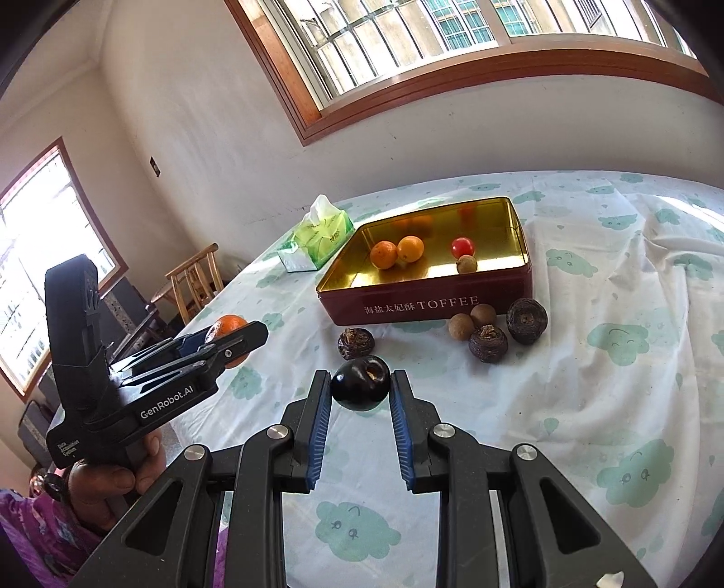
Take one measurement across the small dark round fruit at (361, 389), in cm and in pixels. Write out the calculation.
True size ~ 2.3 cm
Opposite edges: (355, 358), (366, 411)
Size in pixels = sqrt((366 - 355)**2 + (411 - 358)**2) = 54 px
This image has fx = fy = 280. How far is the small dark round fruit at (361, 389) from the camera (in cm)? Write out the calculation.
Distance from the camera = focal length * true size / size in pixels = 280 * 2.3 / 54 = 11.9 cm
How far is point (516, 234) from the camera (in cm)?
32.8
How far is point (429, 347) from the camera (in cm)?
25.6
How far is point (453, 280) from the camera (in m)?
0.241
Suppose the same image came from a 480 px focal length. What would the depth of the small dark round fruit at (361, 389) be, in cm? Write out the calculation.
Distance from the camera = focal length * true size / size in pixels = 480 * 2.3 / 54 = 20.4 cm
